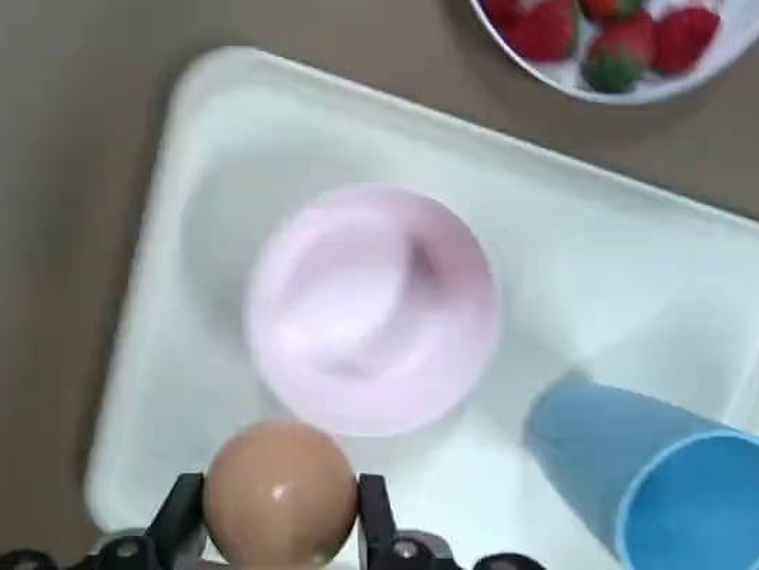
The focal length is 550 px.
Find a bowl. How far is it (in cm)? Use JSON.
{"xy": [372, 308], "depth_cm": 28.6}
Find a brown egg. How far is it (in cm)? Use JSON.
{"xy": [279, 499], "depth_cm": 13.7}
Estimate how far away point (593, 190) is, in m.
0.294
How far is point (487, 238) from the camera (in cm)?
29.4
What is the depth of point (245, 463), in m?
0.143
